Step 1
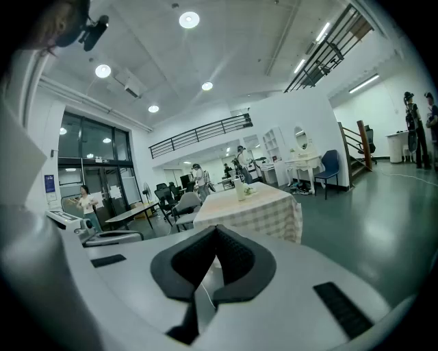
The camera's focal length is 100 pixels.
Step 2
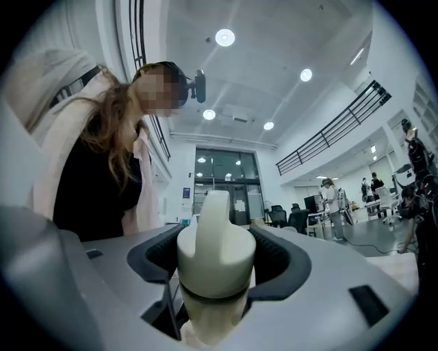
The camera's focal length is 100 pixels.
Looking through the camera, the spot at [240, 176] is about 551 centimetres away.
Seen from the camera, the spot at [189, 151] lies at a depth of 532 centimetres.
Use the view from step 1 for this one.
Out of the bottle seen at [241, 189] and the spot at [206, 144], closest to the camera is the bottle seen at [241, 189].
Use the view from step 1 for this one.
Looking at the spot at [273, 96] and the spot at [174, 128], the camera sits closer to the spot at [273, 96].
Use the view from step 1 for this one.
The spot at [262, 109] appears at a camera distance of 361 centimetres.
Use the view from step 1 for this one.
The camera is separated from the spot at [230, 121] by 538 centimetres.
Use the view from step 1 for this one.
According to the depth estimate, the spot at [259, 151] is 609 centimetres from the camera.
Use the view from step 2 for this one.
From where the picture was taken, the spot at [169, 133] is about 528 centimetres away.
